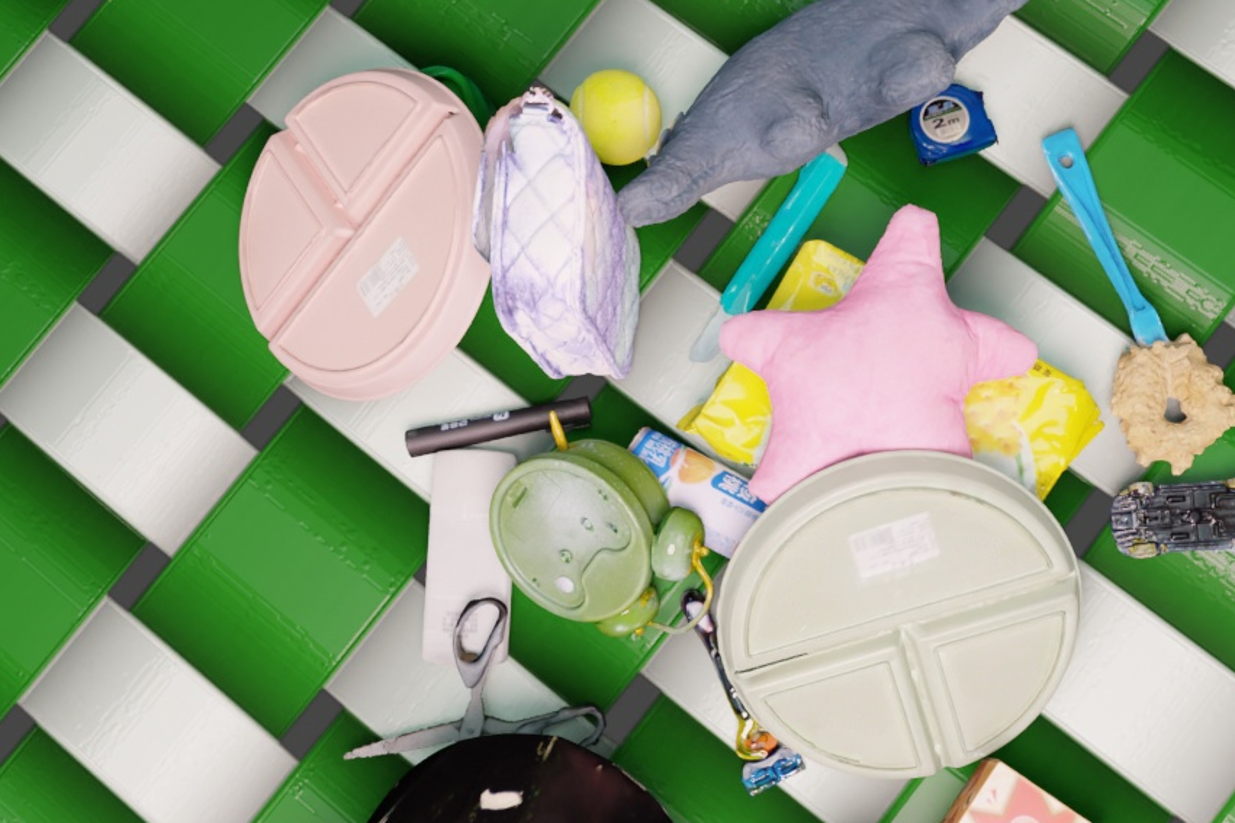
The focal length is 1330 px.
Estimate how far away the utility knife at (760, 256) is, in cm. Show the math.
Edge pixels: (837, 147), (701, 362)
Actual size across the line of sight: about 17.9 cm
Size in pixels = sqrt((837 - 701)^2 + (362 - 147)^2) = 254 px
Depth = focal length * actual size / size in pixels = 1330 * 17.9 / 254 = 93.7 cm
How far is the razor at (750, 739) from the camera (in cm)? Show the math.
Edge pixels: (681, 596), (790, 776)
Actual size across the line of sight: about 14.1 cm
Size in pixels = sqrt((790 - 681)^2 + (776 - 596)^2) = 210 px
Depth = focal length * actual size / size in pixels = 1330 * 14.1 / 210 = 89.3 cm
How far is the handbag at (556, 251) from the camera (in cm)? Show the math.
Edge pixels: (529, 88), (617, 380)
Actual size across the line of sight: about 19.6 cm
Size in pixels = sqrt((617 - 529)^2 + (380 - 88)^2) = 305 px
Depth = focal length * actual size / size in pixels = 1330 * 19.6 / 305 = 85.5 cm
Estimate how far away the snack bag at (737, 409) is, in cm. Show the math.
Edge pixels: (768, 301), (1068, 469)
Actual size across the line of sight: about 22.9 cm
Size in pixels = sqrt((1068 - 768)^2 + (469 - 301)^2) = 344 px
Depth = focal length * actual size / size in pixels = 1330 * 22.9 / 344 = 88.5 cm
